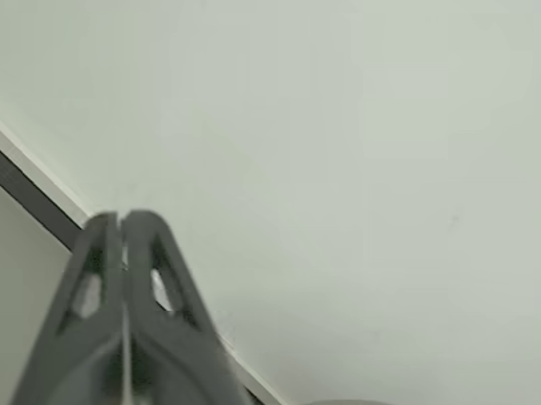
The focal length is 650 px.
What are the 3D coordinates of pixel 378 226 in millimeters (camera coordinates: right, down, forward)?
(131, 30, 880)

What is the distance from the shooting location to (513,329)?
3.276 ft

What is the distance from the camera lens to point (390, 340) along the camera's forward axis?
39.58 inches

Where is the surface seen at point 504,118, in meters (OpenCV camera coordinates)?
(0.254, -0.094, 0.798)

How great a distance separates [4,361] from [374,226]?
1.594 ft

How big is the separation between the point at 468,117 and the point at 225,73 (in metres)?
0.28

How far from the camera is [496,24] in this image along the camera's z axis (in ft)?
2.39

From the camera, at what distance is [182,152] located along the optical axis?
31.39 inches

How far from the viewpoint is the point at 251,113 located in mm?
772

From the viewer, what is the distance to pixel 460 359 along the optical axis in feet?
3.38

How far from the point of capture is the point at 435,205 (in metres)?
0.87

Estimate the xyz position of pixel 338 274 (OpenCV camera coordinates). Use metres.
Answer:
(0.087, 0.097, 0.927)

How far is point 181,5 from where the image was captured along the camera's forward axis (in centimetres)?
68.8

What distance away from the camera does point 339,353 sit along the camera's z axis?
102.2 centimetres

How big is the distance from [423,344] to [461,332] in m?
0.06

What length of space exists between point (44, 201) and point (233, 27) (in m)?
0.34

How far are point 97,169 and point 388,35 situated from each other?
1.224 ft

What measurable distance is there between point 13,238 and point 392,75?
1.611 ft
